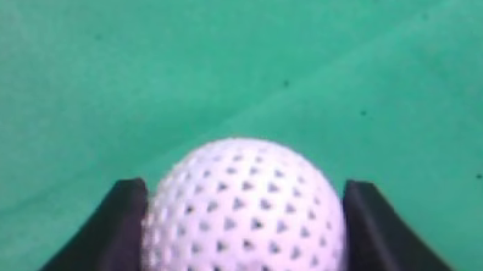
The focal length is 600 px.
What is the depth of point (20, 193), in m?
0.131
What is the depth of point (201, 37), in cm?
13.4
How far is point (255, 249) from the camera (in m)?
0.097
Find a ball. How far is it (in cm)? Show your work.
Position in the image: (244, 248)
Endpoints: (142, 250), (344, 250)
Span in the image = 344 - 142 = 202 px
Real span ≈ 3.5 cm
Depth = focal length × real span / span in the image = 600 × 3.5 / 202 = 10.4 cm
